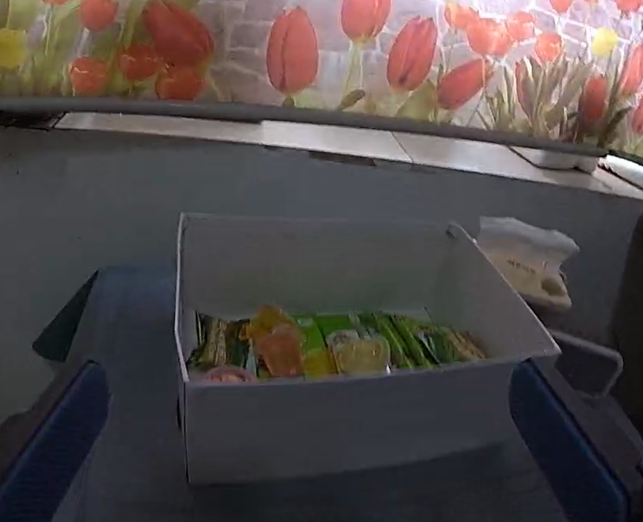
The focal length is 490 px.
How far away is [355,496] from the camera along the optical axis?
353 millimetres

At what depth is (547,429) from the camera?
0.304 ft

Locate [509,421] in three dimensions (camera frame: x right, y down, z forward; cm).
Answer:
(16.8, 14.6, 39.9)

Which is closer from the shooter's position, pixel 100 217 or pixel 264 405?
pixel 264 405

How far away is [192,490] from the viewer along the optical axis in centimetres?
33.1

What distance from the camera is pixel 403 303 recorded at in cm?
55.7

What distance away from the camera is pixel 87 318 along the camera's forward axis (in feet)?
1.53

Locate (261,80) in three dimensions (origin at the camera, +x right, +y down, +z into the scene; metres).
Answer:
(-0.068, -0.205, 0.525)

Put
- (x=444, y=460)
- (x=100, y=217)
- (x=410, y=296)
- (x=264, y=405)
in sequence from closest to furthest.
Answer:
(x=264, y=405) < (x=444, y=460) < (x=410, y=296) < (x=100, y=217)

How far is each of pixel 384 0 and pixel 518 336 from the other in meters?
0.39

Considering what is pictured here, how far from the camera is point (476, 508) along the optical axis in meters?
0.35

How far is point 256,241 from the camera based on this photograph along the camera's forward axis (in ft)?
1.52

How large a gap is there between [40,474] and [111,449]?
1.012ft

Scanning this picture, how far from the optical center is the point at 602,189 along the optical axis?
2.360 feet

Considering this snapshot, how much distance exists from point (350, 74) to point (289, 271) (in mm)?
245

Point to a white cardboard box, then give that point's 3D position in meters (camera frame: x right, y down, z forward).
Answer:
(338, 425), at (0.012, 0.114, 0.325)

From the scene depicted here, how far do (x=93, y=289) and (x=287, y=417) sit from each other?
319mm
